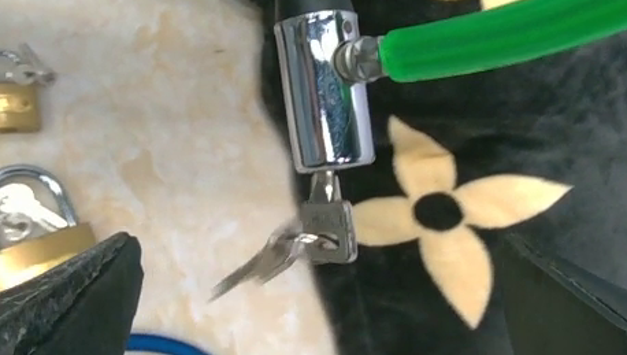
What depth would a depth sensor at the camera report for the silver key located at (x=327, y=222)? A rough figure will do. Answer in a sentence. Measured from the camera, the silver key located at (x=327, y=222) is 0.15 m away.
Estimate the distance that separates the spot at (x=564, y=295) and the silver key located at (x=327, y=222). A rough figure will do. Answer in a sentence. The spot at (x=564, y=295) and the silver key located at (x=327, y=222) sit about 0.06 m from each other.
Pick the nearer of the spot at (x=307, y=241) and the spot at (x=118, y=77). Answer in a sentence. Looking at the spot at (x=307, y=241) and the spot at (x=118, y=77), what sits nearer the lens is the spot at (x=307, y=241).
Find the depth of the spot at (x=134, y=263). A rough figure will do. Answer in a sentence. The distance from the camera to the spot at (x=134, y=263) comes out to 0.15 m.
